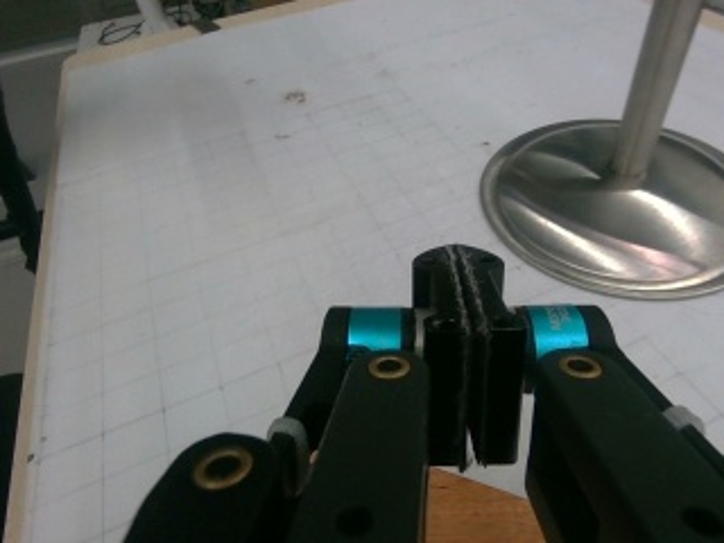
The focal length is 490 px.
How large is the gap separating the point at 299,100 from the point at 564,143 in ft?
0.643

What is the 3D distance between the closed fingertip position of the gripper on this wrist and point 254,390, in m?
0.120

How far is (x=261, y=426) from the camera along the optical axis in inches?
7.62

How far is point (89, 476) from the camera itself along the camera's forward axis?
19.1 cm

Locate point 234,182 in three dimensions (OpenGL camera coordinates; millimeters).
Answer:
(-78, 55, -310)

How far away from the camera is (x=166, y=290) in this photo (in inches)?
9.95

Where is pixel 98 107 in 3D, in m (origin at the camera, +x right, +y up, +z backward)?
(-0.210, 0.132, -0.410)

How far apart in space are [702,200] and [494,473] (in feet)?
0.593

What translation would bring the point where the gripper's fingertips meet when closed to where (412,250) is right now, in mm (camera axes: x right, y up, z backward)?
(8, 17, -137)

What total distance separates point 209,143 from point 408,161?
14.1 cm

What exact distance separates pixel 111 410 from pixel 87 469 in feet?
0.079

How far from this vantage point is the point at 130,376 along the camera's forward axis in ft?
0.719

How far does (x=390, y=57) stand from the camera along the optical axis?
41.0 centimetres

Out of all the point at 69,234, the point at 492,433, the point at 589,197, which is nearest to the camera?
the point at 492,433

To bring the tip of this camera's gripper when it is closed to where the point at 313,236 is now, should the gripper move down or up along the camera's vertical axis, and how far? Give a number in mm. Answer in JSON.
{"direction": "up", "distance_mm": 25}

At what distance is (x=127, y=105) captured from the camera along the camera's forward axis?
0.405m

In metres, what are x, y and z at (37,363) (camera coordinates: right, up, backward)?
(-0.145, -0.041, -0.233)

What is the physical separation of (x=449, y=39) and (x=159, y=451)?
0.385m

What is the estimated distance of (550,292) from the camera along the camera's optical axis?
0.217m

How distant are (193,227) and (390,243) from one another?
0.374 feet

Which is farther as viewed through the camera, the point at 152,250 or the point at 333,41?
the point at 333,41

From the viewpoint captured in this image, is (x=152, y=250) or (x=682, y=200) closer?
(x=682, y=200)

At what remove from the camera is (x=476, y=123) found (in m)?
0.323

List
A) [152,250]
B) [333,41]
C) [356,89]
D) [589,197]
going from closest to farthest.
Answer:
[589,197]
[152,250]
[356,89]
[333,41]

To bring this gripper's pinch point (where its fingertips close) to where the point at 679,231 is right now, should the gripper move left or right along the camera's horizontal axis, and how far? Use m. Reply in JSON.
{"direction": "right", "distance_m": 0.135}

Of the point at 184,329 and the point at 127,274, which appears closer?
the point at 184,329

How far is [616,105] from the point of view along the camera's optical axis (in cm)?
31.8
